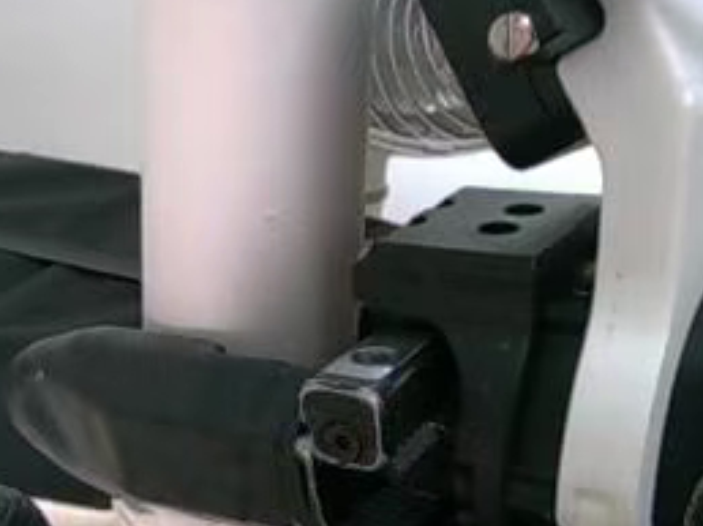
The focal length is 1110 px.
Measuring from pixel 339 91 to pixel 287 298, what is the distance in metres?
0.035

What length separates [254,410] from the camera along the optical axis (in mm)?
158

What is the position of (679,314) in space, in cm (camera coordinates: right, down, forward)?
(4.1, 0.7, 14.2)

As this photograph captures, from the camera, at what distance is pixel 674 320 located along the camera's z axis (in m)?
0.141

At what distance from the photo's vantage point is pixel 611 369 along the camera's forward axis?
0.465ft

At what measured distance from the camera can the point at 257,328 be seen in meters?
0.186

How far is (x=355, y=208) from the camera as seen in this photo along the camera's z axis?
192mm

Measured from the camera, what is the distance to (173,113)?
0.596 ft

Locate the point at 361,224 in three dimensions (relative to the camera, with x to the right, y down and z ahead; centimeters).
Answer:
(0.1, -0.6, 19.5)

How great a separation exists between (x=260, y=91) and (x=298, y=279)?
0.031m

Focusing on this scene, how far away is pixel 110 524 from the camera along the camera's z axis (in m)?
0.220

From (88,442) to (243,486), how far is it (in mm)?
32

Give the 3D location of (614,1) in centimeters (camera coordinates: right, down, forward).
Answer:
(3.2, -3.2, 14.1)

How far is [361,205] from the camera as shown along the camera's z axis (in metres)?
0.193

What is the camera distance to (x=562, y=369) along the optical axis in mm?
149
